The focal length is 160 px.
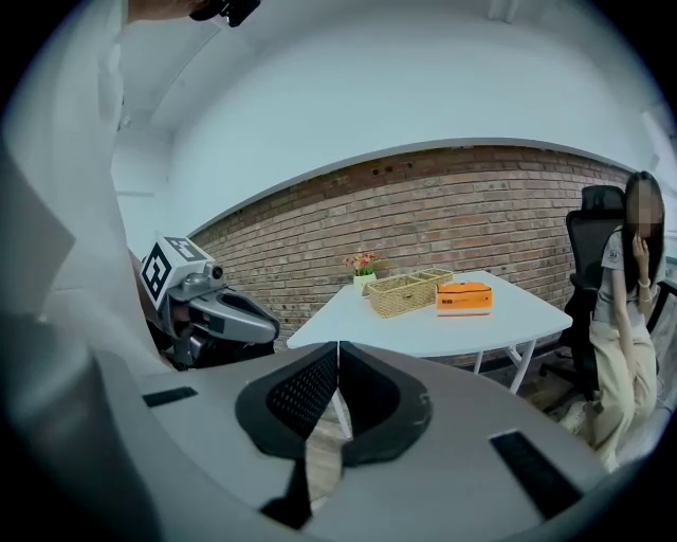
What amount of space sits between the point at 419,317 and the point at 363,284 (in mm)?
382

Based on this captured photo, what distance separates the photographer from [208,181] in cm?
106.6

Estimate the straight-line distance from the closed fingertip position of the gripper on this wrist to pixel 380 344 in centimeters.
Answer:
30.9

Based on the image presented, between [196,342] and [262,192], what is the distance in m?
1.036

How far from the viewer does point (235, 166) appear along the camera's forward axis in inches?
37.43

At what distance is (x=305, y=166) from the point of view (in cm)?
79.8

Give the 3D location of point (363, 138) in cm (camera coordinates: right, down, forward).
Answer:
(12.4, -66.2, 67.7)

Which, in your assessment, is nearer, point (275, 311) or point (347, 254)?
point (347, 254)

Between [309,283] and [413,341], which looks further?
[309,283]

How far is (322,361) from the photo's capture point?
0.089 metres

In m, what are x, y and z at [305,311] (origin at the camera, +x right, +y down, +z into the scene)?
(-0.244, 0.310, 1.126)

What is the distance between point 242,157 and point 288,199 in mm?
492

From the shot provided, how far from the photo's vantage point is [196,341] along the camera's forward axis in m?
0.131

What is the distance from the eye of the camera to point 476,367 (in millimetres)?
672

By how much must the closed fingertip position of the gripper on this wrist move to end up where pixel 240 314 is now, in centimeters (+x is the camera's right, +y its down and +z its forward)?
(-10.1, -0.2, 5.1)

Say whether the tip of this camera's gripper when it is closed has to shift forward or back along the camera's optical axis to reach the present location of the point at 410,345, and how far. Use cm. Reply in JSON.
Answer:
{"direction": "forward", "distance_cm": 22.7}

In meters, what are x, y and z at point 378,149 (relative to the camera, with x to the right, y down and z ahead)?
(0.192, -0.583, 0.669)

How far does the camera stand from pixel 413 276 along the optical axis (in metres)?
0.582

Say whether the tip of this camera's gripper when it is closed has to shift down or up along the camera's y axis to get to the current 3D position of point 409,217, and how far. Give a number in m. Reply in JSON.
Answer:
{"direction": "up", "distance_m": 0.332}

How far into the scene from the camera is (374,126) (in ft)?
2.116

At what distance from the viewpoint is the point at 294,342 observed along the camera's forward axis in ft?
1.434

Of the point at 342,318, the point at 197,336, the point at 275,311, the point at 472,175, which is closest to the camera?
the point at 197,336

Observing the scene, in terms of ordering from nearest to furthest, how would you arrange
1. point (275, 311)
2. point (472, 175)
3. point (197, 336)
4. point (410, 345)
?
point (197, 336) → point (410, 345) → point (472, 175) → point (275, 311)

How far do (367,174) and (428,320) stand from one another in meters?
0.813

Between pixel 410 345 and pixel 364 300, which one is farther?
pixel 364 300

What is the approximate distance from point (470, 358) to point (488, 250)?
27.45 inches

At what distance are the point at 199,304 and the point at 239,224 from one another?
132.4 centimetres
